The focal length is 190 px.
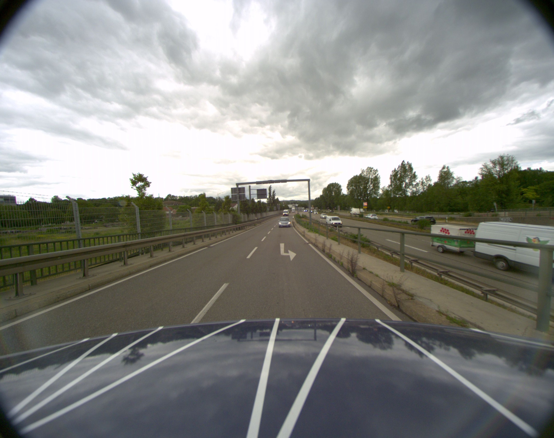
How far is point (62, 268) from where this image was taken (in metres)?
4.57

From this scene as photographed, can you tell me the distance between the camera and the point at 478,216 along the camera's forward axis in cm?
3972

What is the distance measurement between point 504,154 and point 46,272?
6596 centimetres

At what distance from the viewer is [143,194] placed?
36.0 feet

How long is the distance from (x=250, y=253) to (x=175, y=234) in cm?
465

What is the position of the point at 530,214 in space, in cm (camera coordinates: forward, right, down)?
(3180, 4126, -108)

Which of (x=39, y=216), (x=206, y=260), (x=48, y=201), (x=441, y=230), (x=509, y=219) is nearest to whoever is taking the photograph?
(x=39, y=216)

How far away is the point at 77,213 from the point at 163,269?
3.03m

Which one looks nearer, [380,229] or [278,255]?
[278,255]

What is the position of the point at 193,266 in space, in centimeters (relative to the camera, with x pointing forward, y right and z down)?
(730, -316, 171)

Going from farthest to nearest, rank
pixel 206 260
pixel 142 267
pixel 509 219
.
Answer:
pixel 509 219 > pixel 206 260 > pixel 142 267

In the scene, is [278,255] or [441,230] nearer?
[278,255]

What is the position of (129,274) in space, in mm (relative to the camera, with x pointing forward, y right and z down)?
(6038, -4604, 1648)

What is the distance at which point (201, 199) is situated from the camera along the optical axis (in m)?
18.9

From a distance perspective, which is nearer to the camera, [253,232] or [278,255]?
[278,255]

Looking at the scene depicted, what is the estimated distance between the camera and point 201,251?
1066 cm

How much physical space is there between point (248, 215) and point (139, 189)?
934 inches

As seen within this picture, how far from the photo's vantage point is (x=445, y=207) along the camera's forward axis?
5641cm

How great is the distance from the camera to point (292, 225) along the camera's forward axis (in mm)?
33116

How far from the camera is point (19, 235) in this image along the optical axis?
15.3 ft

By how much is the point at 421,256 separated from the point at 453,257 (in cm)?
206

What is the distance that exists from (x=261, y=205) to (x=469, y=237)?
1634 inches

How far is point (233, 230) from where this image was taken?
21111 millimetres
